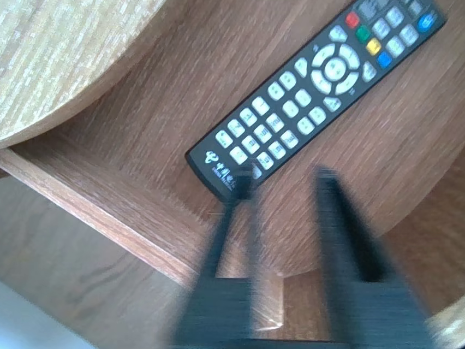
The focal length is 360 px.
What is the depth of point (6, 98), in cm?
16.9
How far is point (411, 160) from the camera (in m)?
0.259
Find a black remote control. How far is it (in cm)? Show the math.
Position in the image: (311, 86)
Edge pixels: (290, 58), (339, 115)
Size in the image = sqrt((339 - 290)^2 + (115 - 58)^2) = 75 px
Physical size: about 5.0 cm
Distance from the camera = focal length * physical size / size in the image = 360 * 5.0 / 75 = 24.0 cm
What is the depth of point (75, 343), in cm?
84.6
